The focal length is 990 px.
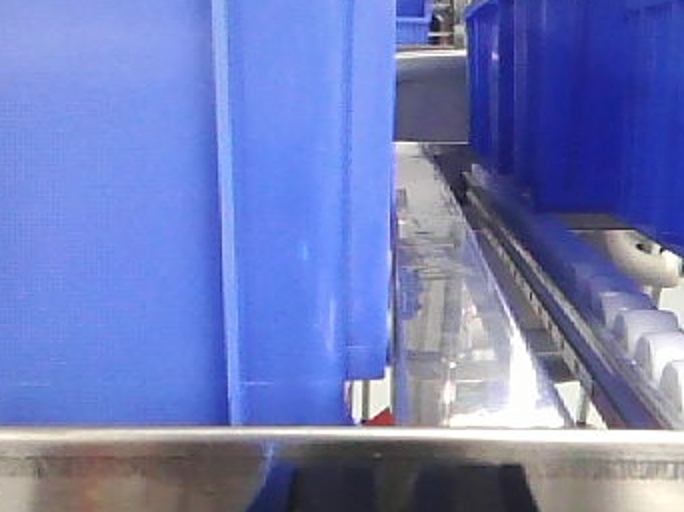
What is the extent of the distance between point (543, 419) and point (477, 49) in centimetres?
61.9

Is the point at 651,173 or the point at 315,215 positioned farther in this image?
the point at 651,173

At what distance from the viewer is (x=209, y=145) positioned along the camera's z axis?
0.23 metres

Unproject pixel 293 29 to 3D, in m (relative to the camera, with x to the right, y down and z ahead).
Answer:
(-0.011, -0.051, 0.222)

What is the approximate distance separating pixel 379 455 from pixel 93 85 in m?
0.10

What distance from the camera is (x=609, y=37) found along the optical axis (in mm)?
616

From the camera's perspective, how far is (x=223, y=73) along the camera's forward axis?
0.732 feet

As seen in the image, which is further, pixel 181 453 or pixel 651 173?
pixel 651 173

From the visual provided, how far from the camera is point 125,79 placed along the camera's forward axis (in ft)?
0.73

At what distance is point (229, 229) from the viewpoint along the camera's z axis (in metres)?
0.23

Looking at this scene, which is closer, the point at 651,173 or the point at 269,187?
the point at 269,187

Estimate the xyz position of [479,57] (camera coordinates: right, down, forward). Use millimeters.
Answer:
(116, -169, 831)

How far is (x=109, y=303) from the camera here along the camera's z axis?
23.9 cm

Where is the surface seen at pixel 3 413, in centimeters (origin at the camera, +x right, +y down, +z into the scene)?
(-8.2, 3.8, 24.5)

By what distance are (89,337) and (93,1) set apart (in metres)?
0.08

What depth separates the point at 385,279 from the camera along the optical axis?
251mm

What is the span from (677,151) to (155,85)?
0.34 m

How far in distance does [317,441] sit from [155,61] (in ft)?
0.30

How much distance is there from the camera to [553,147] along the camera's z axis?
2.099ft

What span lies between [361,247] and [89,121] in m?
0.07

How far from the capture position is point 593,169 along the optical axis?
25.12 inches
